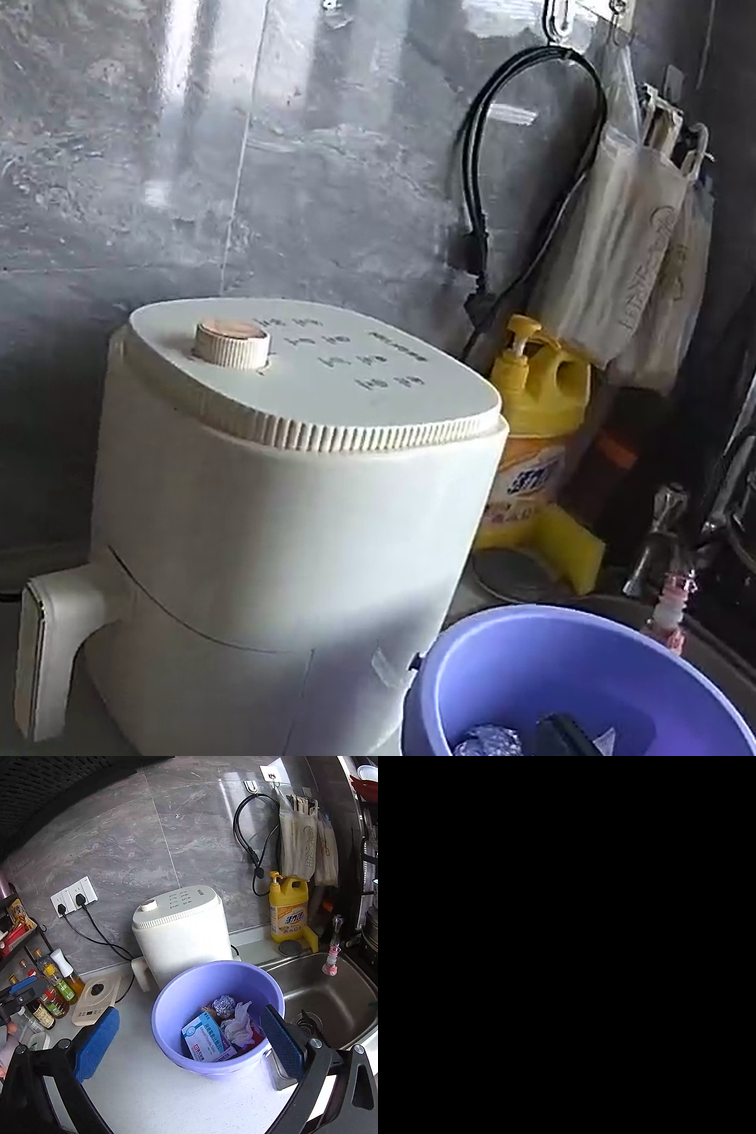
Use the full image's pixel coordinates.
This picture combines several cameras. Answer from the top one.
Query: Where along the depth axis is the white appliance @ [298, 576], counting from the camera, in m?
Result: 0.339
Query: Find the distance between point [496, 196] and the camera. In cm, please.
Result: 66.8
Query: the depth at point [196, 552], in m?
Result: 0.340
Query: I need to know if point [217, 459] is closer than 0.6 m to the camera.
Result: Yes
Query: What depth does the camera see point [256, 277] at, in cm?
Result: 54.6
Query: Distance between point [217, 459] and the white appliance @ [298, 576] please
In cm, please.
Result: 6.8
